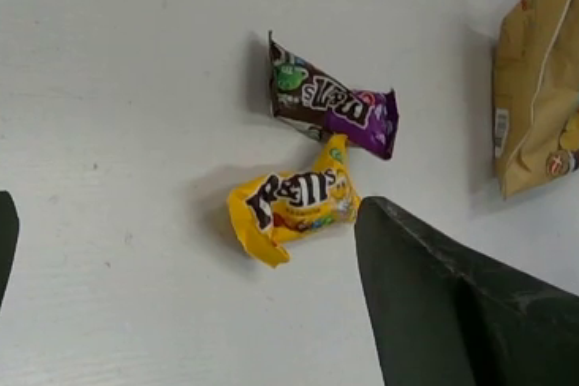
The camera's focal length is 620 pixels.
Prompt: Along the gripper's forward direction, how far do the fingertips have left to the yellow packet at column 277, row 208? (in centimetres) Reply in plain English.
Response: About 13.3 cm, forward only.

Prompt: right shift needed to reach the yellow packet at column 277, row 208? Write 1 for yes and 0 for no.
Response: 1

